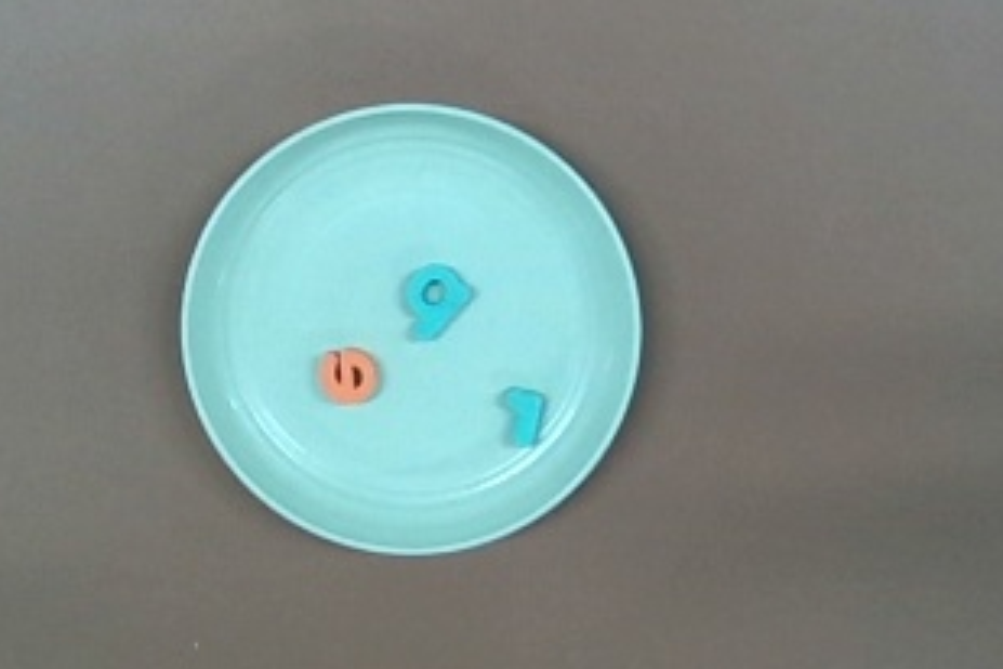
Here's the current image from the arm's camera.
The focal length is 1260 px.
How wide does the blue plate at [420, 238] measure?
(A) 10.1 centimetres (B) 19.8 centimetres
(B) 19.8 centimetres
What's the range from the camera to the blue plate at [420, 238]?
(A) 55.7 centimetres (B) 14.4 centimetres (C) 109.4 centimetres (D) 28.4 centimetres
(A) 55.7 centimetres
